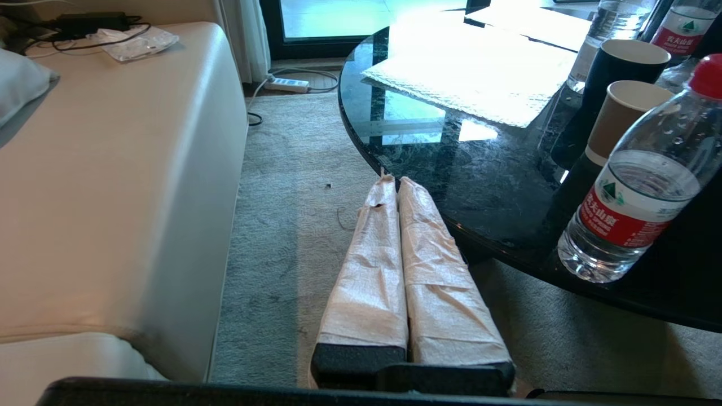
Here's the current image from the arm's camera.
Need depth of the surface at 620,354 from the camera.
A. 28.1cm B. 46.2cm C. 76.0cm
C. 76.0cm
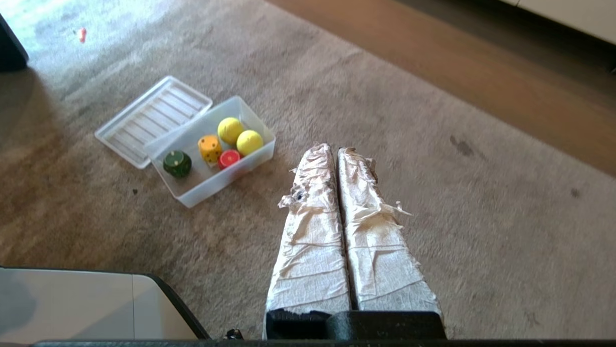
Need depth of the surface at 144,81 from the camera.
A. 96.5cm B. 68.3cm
A. 96.5cm
